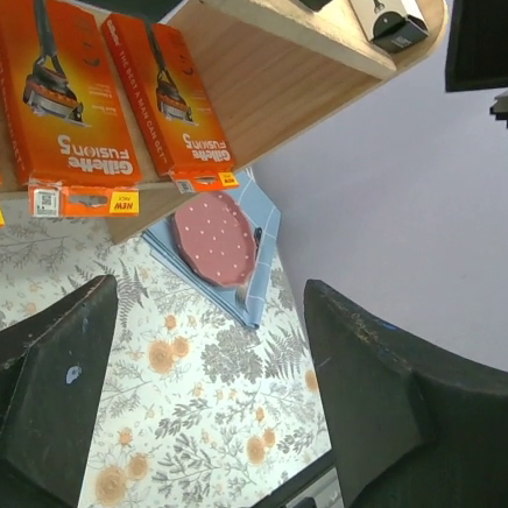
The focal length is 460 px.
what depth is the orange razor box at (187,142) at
460 millimeters
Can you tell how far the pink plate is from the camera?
799 millimeters
